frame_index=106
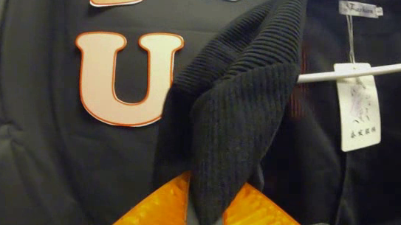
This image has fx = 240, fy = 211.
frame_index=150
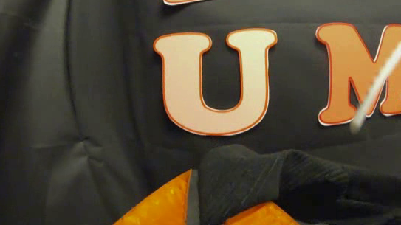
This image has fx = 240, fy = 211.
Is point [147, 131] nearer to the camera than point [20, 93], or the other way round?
point [20, 93]
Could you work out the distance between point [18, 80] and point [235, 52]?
~57.9 cm
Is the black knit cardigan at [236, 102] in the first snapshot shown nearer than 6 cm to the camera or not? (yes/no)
no
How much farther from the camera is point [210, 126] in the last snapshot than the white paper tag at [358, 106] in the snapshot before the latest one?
47.0 cm
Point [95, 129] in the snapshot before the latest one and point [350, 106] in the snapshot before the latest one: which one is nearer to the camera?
point [350, 106] in the snapshot before the latest one
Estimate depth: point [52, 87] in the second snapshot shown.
~56.8 cm
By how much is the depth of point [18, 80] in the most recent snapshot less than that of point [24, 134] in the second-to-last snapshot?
15.2 cm
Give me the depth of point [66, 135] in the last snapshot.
~60.9 cm
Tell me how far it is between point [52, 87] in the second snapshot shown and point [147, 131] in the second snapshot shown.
~31.4 cm
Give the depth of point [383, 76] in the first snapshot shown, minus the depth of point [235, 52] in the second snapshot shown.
-42.7 cm
